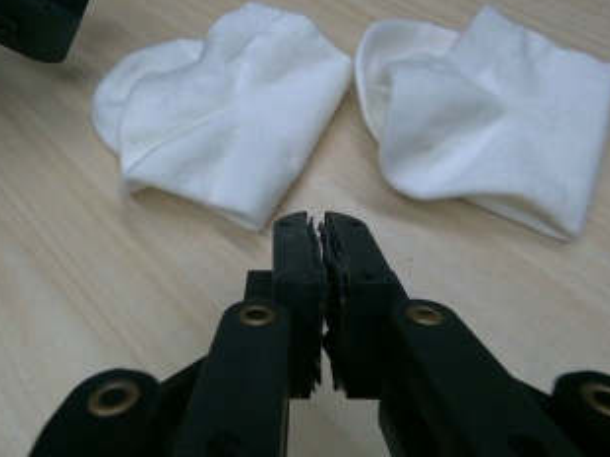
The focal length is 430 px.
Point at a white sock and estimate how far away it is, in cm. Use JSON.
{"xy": [487, 103], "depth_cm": 15.3}
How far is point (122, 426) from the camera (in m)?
0.05
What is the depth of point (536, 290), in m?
0.14
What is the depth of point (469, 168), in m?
0.15
